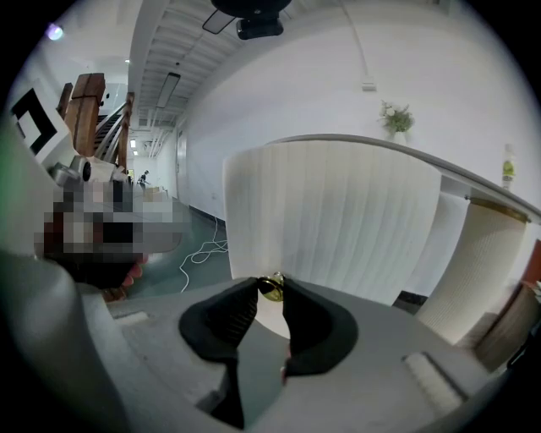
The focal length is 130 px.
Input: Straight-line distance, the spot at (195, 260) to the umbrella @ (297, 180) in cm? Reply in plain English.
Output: I don't see any umbrella in this image.
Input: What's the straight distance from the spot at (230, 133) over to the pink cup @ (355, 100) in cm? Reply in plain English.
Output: This image doesn't seem to have a pink cup in it.
